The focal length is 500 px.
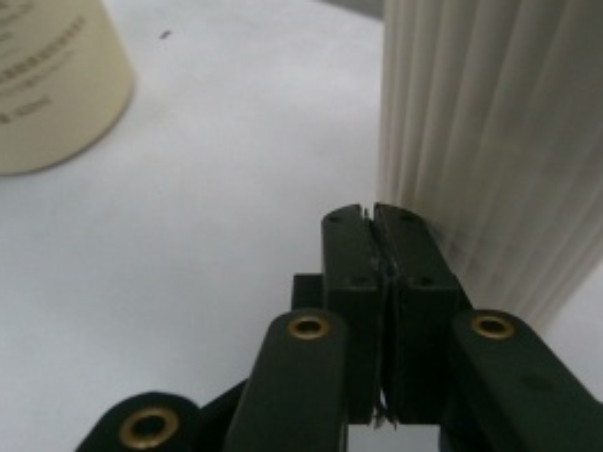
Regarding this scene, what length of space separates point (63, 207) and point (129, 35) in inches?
3.72

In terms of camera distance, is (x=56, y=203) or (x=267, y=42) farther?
(x=267, y=42)

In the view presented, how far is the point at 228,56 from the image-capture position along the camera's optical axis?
212 mm

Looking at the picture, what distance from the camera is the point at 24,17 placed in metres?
0.148

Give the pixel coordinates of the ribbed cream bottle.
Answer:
[574,104]

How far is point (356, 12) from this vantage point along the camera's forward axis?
0.721 ft

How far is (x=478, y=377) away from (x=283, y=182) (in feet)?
0.392

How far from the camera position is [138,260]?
0.162 meters

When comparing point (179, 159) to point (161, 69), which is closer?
point (179, 159)

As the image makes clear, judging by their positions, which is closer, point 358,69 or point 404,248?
point 404,248

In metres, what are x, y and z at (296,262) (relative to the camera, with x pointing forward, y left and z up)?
(0.156, 0.001, -0.011)

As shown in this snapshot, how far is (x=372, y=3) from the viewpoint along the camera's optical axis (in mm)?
221

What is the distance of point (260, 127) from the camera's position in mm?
188

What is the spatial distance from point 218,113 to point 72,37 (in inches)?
2.18

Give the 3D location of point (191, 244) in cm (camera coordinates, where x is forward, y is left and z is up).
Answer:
(16.3, 3.5, -0.6)

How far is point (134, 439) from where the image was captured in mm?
57

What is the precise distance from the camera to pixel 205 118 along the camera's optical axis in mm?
194

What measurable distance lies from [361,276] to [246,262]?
81 millimetres
